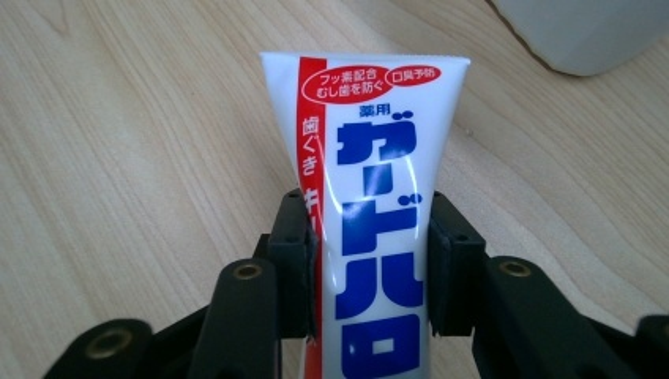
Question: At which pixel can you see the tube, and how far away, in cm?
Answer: (379,206), 7.8 centimetres

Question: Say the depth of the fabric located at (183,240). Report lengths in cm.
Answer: can't see any fabric

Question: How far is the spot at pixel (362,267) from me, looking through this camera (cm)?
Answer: 7.9 centimetres

